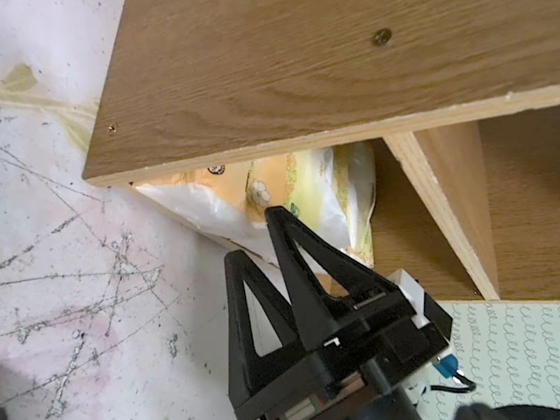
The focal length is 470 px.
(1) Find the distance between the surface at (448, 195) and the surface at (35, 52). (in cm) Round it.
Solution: As the crow flies, the surface at (448, 195) to the surface at (35, 52) is 23 centimetres.
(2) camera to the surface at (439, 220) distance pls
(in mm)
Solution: The surface at (439, 220) lies at roughly 266 millimetres from the camera.
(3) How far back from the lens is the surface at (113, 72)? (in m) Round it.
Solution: From the lens, the surface at (113, 72) is about 0.27 metres away.
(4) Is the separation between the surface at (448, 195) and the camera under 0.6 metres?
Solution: yep
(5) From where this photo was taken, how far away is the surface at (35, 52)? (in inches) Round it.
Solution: The distance from the camera to the surface at (35, 52) is 9 inches.
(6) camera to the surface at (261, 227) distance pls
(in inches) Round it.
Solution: Along the camera's viewing axis, the surface at (261, 227) is 12 inches out.
